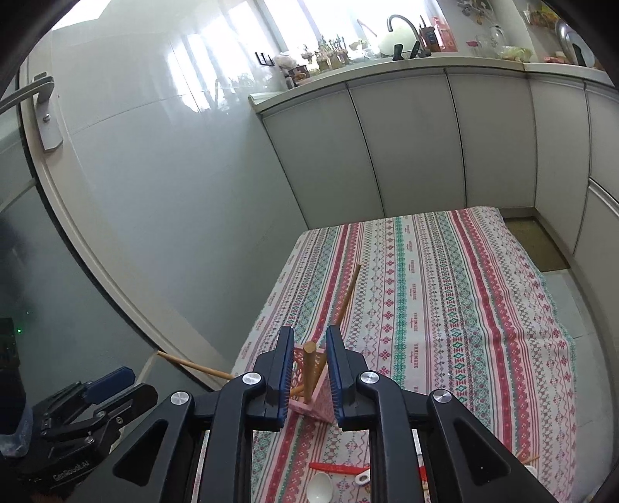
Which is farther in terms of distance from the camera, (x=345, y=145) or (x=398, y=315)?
(x=345, y=145)

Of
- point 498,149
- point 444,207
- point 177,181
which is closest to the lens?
point 177,181

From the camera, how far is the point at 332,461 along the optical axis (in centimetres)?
24.6

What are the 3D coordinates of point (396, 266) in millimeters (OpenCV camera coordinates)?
(185, -13, 494)

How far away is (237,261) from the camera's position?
74.4 cm

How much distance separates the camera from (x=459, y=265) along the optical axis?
1.392 ft

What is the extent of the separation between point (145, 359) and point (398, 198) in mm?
1075

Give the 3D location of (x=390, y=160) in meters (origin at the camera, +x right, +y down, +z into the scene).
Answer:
(0.334, -0.469, 0.886)

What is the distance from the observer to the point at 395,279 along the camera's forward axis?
466 millimetres

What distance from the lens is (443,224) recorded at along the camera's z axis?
537 mm

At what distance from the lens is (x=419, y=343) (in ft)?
1.097

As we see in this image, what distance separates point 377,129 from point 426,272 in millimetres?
682

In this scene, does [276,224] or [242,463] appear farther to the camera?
[276,224]

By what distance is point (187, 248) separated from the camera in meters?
0.563

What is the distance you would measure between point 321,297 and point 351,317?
9.2 cm

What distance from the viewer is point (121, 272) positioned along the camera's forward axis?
291 mm

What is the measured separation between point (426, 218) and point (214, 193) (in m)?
0.618

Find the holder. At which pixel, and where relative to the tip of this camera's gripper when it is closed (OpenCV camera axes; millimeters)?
(315, 398), offset (4, 102, 105)

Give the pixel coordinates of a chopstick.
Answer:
[308,371]
